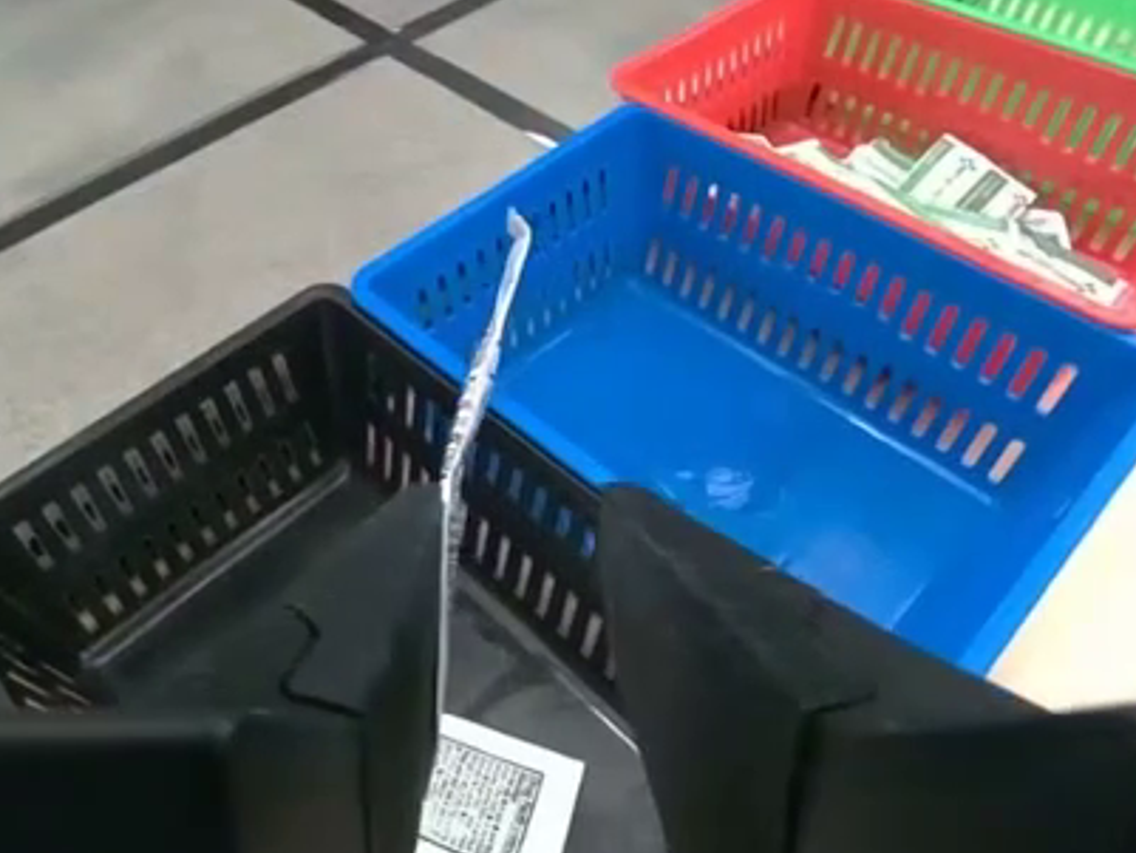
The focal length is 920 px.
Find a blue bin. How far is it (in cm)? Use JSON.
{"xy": [771, 364], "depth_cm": 26.8}
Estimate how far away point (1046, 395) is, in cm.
21.8
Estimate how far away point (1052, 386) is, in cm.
21.7
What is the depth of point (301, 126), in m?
1.945
